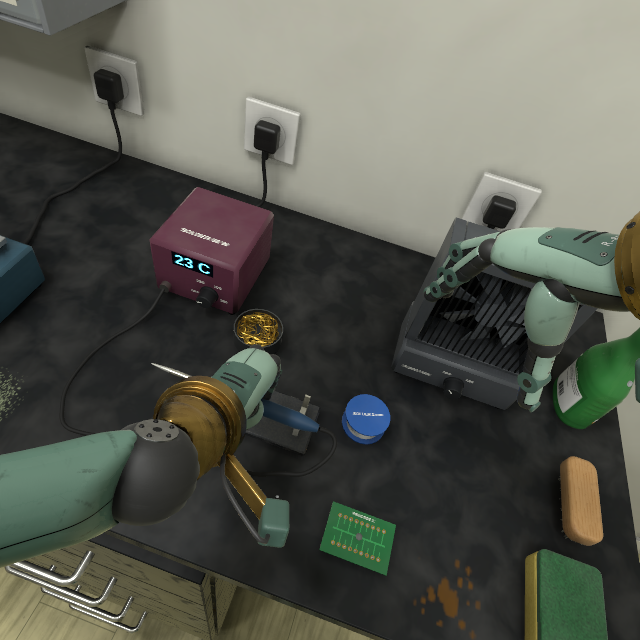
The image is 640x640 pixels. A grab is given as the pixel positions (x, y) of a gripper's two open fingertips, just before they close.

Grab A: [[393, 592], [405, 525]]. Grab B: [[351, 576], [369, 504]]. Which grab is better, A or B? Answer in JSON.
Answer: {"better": "B", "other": "misses"}

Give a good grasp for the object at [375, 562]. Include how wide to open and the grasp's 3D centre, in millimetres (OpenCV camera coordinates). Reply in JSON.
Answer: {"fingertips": [[349, 576], [366, 503]], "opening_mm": 74, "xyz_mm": [40, 225, 475]}

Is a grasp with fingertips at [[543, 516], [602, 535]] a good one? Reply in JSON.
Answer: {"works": true}

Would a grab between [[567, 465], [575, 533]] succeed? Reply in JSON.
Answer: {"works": false, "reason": "finger_hits_object"}

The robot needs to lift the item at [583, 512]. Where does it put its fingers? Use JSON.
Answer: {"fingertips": [[537, 486], [605, 510]]}

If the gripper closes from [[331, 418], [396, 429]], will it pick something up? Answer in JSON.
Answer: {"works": true}

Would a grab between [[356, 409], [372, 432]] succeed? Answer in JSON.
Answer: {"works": false, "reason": "too_narrow"}

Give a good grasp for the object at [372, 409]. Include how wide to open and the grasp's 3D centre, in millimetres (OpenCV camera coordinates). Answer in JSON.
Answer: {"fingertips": [[337, 406], [392, 437]], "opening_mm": 75, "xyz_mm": [54, 123, 557]}

